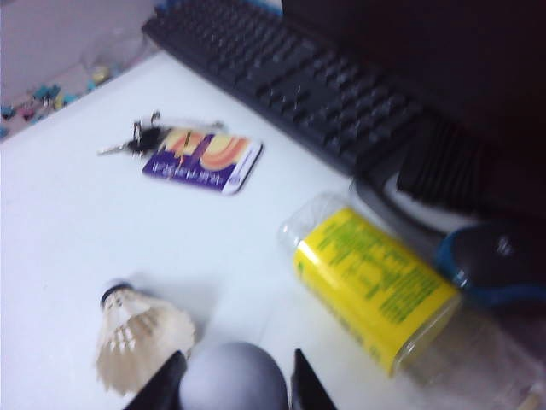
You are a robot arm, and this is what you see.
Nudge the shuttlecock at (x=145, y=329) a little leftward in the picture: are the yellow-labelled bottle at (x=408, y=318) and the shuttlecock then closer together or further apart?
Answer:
Further apart.
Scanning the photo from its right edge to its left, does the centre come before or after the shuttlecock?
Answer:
Before.
